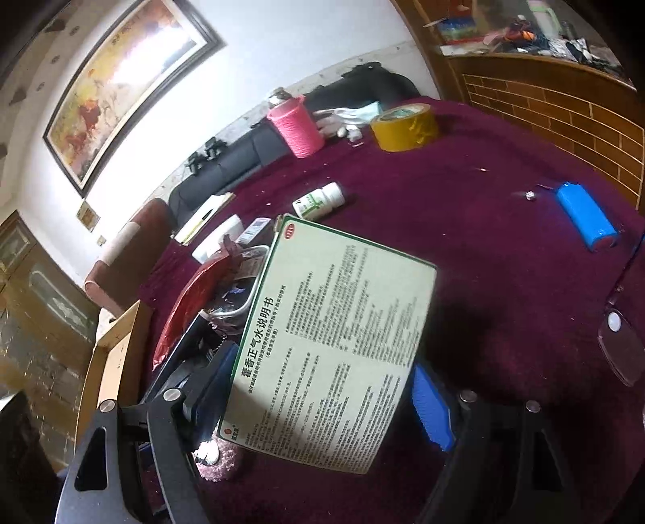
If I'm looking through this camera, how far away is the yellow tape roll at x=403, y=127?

roughly 307 millimeters

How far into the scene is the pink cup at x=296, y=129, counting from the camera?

roughly 494 millimeters

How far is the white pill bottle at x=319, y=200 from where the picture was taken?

roughly 292 millimeters

